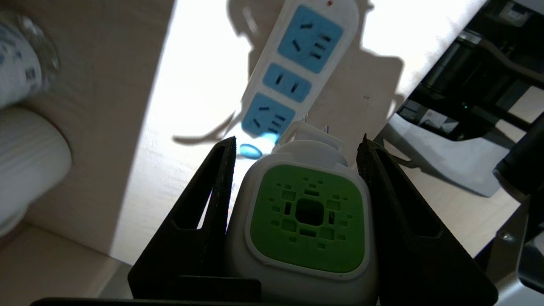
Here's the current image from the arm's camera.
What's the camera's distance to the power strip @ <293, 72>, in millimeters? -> approx. 203 mm
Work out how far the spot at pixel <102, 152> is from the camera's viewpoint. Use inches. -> approx. 11.7 in
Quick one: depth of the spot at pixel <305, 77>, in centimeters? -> approx. 20.4 cm
